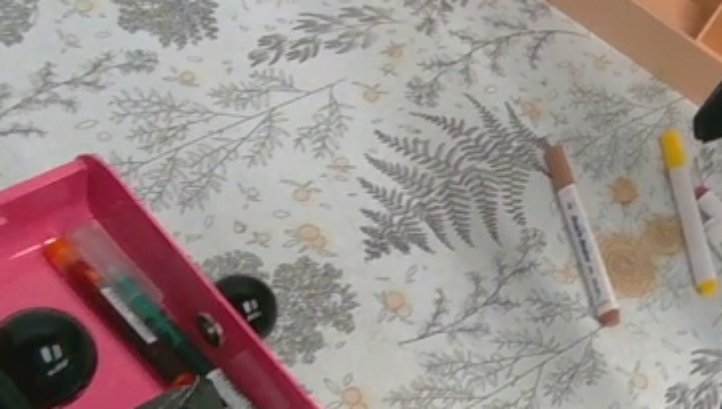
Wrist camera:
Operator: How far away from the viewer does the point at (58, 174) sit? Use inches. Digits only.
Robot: 14.0
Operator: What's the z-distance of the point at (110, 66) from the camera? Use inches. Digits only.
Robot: 20.1
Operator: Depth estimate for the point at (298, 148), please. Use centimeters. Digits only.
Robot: 50.9
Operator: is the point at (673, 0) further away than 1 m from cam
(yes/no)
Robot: No.
